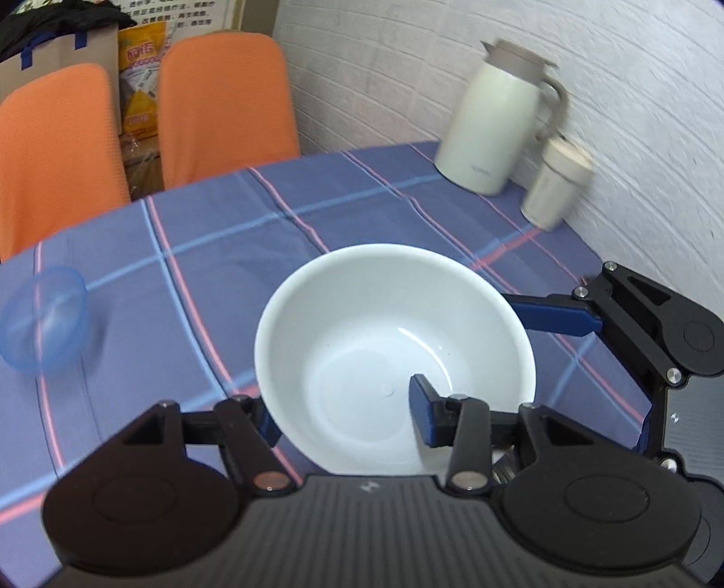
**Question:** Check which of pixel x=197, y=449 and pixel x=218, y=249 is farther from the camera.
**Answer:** Pixel x=218, y=249

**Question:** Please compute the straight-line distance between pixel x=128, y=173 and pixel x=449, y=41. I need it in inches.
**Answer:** 35.9 inches

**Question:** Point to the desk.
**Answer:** x=217, y=253

